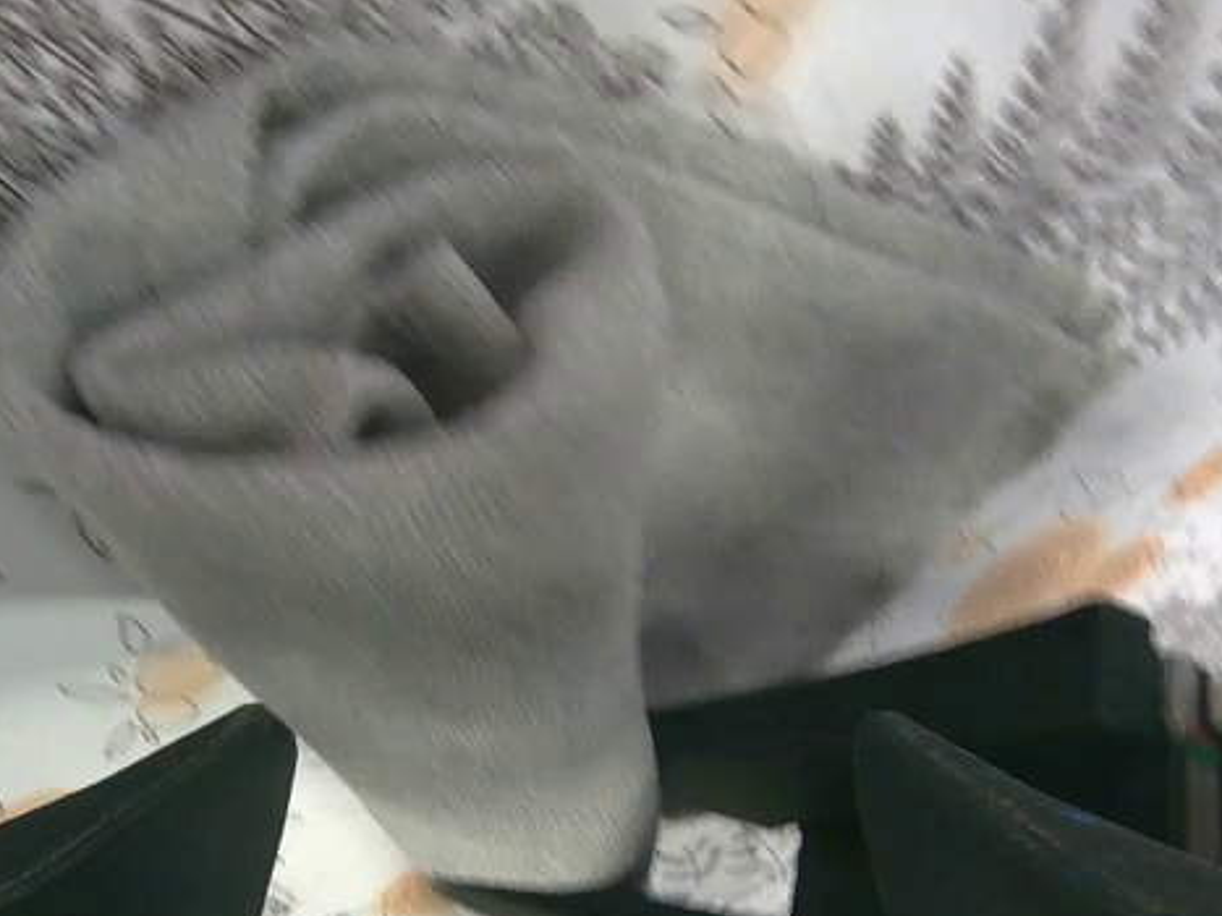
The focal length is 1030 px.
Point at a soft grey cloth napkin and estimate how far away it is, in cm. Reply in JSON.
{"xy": [508, 409], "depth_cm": 11.2}
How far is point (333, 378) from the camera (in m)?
0.110
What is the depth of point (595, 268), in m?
0.117
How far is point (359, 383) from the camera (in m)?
0.111
